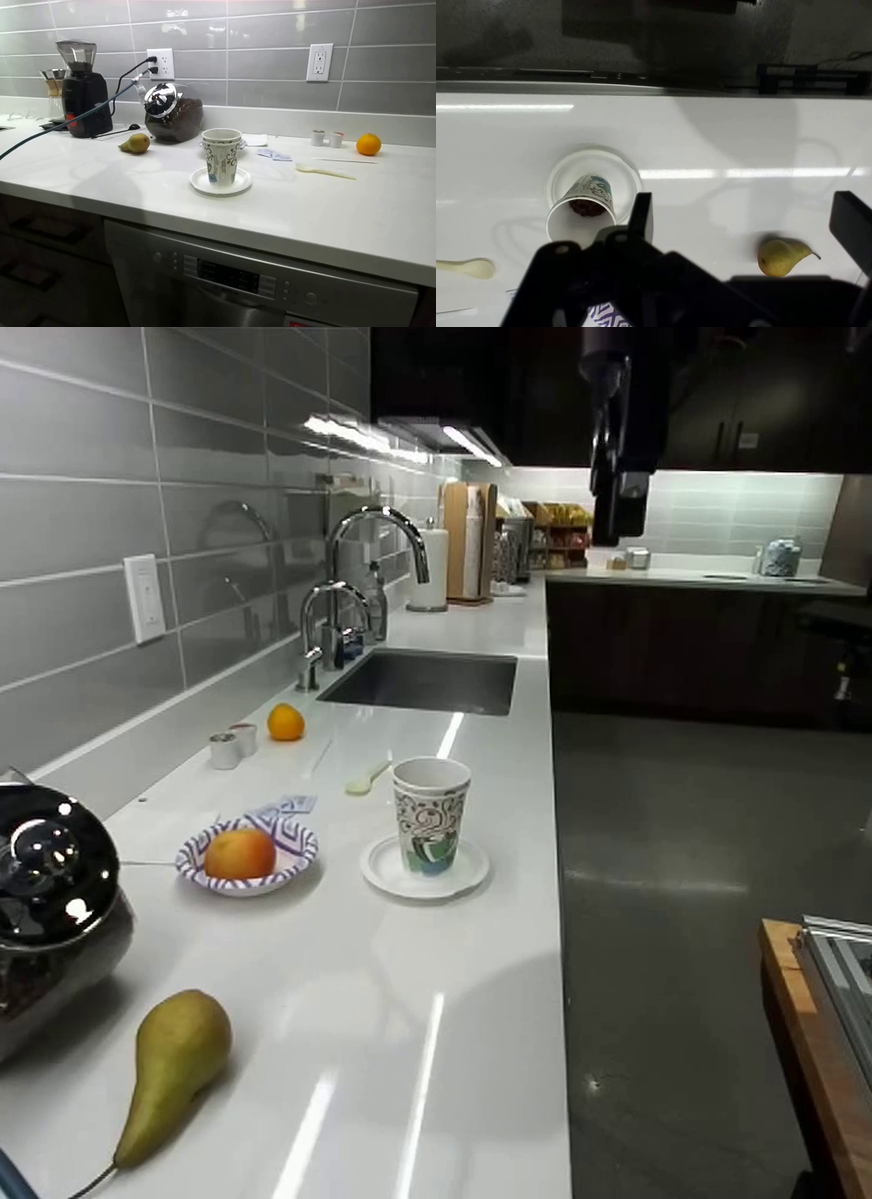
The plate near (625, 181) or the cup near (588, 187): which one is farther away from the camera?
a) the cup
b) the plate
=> b) the plate
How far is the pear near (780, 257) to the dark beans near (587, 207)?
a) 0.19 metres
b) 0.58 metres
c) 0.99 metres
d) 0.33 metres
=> d) 0.33 metres
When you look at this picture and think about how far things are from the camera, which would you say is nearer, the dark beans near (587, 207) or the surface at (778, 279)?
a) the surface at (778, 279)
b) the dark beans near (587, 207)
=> a) the surface at (778, 279)
